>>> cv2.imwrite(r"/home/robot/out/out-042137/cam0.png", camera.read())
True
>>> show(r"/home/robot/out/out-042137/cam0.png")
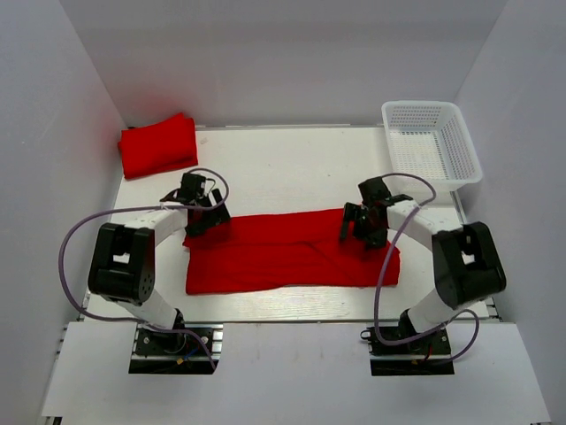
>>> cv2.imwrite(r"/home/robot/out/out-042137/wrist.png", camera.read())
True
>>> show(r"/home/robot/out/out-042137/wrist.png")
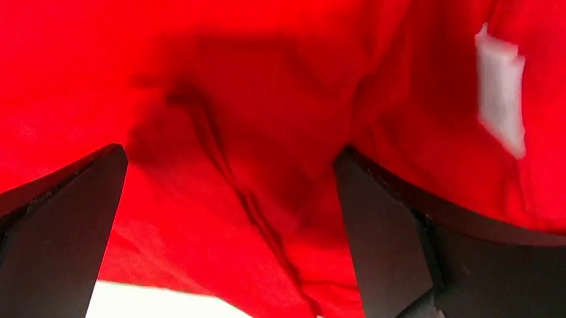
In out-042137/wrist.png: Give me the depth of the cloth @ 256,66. 0.134 meters
